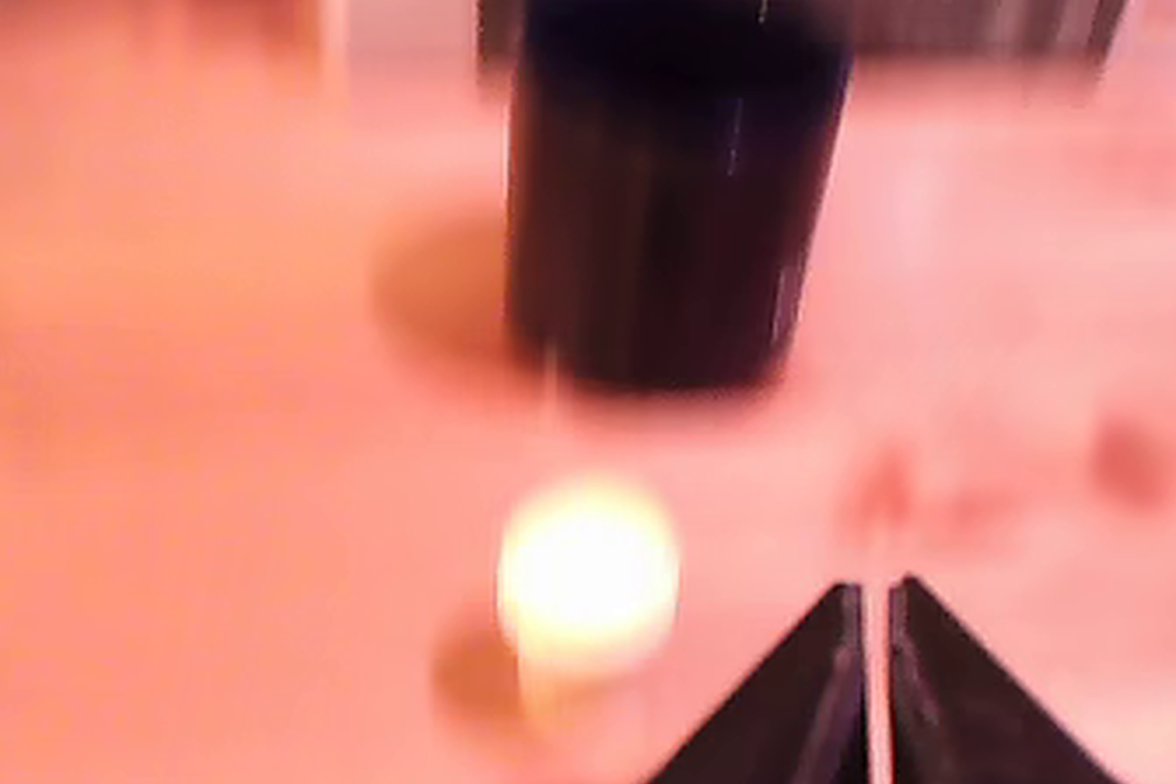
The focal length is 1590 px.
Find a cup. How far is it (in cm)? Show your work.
Pixel: (645, 162)
Opposite edges: (511, 163), (817, 204)
Span in pixels = √((817 − 511)² + (204 − 163)²) = 309 px
Physical span ≈ 7.5 cm
Depth = focal length × physical span / span in pixels = 1590 × 7.5 / 309 = 38.6 cm
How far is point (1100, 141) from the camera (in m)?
0.522
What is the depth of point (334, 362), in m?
0.400
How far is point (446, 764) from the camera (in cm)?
32.4
